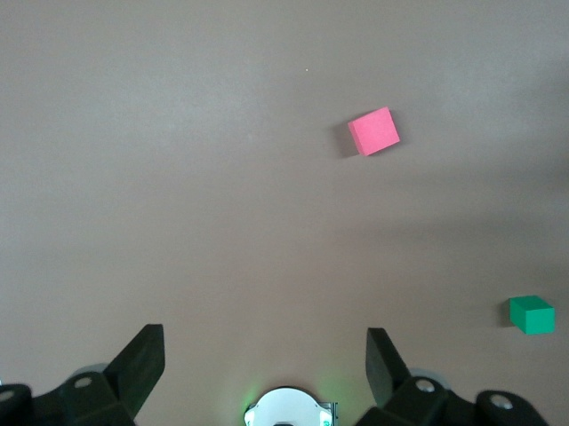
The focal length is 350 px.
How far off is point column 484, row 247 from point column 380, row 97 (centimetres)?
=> 34
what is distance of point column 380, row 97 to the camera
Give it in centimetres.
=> 59
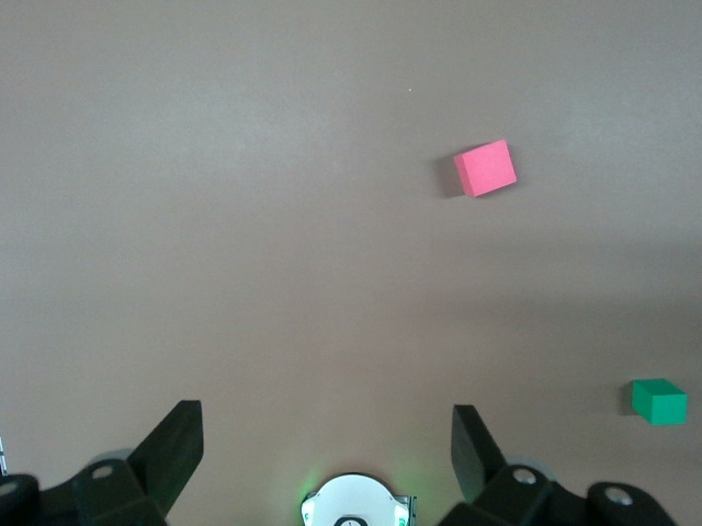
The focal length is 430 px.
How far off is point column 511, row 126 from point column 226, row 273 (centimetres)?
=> 49
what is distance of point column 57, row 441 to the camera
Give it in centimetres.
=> 76
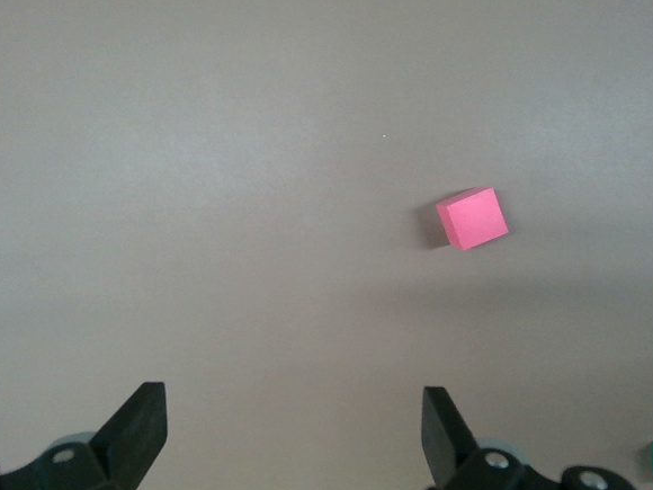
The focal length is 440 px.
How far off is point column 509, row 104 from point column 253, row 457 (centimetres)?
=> 61
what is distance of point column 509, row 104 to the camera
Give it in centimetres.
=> 57
